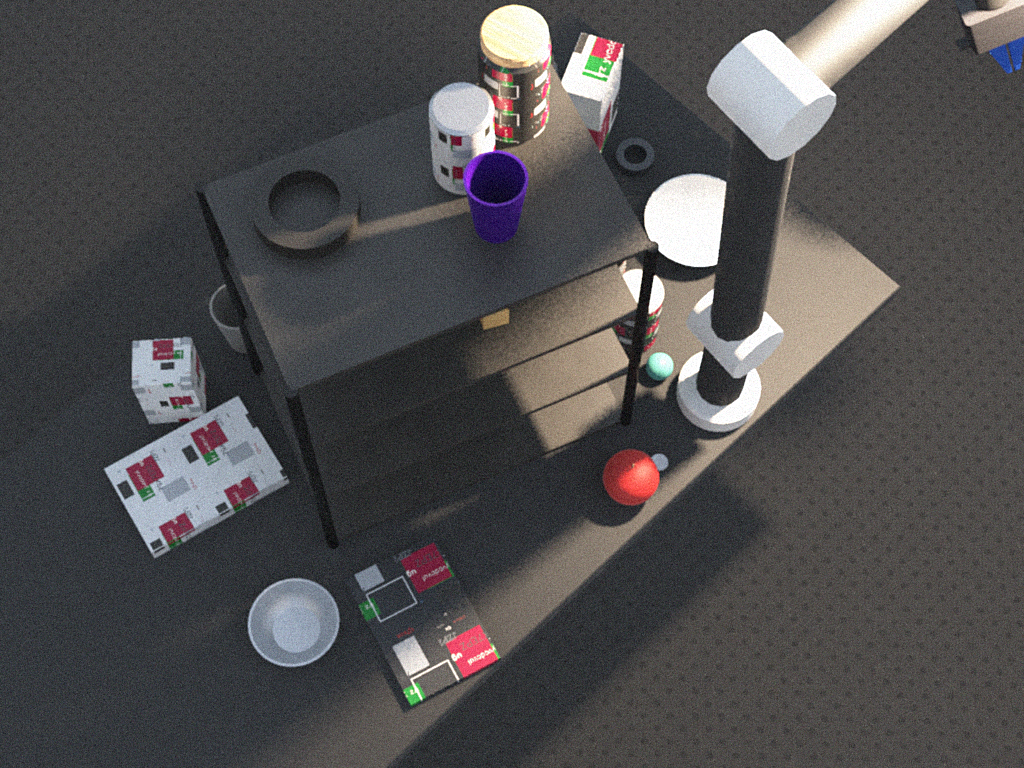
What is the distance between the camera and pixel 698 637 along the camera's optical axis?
2.920 metres

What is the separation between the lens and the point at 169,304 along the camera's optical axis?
318.7 cm

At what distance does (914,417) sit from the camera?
3.093 meters

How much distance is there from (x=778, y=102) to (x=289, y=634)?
949mm

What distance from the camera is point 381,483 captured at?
2174 millimetres

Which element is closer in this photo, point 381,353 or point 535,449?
point 381,353

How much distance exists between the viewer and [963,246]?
3242mm

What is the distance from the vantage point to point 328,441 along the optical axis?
1.875 m

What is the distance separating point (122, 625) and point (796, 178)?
5.674 feet

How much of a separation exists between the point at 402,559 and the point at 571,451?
26.1cm

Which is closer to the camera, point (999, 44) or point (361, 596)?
point (999, 44)

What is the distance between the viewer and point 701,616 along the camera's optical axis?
2.936 metres

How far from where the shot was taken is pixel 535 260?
1.792 meters

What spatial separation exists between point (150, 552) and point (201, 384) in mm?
225

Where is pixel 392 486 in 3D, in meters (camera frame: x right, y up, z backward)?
(-0.152, -0.131, -2.173)

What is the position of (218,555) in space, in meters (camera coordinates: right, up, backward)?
(-0.369, -0.215, -2.142)

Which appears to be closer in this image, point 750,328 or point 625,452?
point 750,328
